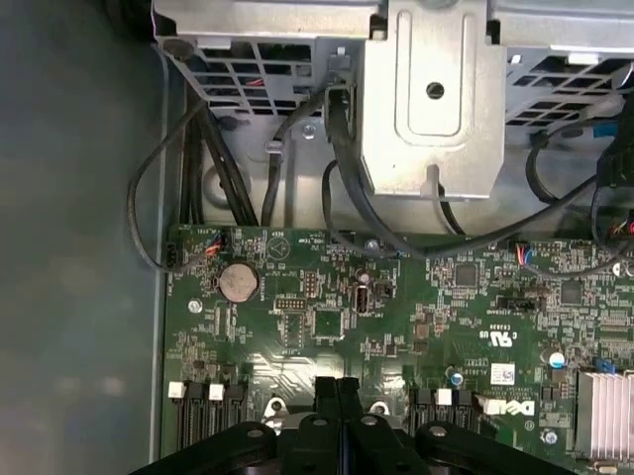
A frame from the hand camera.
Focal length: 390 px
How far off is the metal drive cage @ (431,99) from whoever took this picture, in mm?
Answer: 132 mm.
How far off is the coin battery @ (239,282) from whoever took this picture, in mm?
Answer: 207 mm.
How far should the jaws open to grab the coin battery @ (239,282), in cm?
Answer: 2.2 cm.
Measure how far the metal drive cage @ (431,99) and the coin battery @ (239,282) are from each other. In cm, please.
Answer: 12.9 cm.
